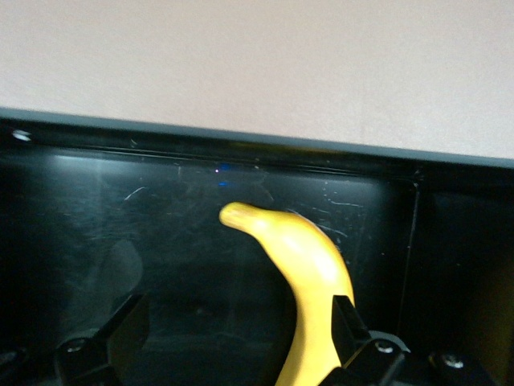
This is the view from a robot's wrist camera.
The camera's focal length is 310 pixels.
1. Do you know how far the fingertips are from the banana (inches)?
About 2.2in from the banana.
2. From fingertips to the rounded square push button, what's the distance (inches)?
I can't see the rounded square push button here.
